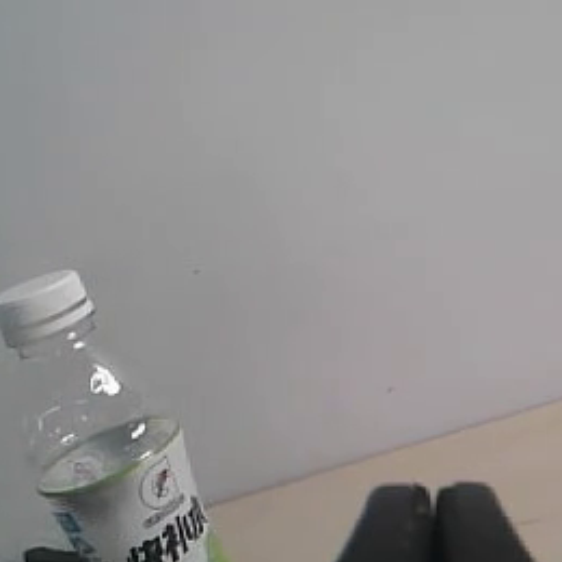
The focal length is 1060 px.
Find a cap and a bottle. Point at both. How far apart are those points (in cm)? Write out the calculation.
Cap: pixel (39, 312), depth ≈ 44.7 cm
Bottle: pixel (143, 534), depth ≈ 46.7 cm
Difference in the image plane ≈ 10.5 cm
Depth difference = 46.7 - 44.7 = 2.0 cm
Total distance = sqrt(difference in the image plane^2 + depth difference^2) = sqrt(10.5^2 + 2.0^2) = 10.7 cm
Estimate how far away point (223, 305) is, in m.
0.686
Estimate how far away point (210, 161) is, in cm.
65.2
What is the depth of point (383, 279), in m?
0.680
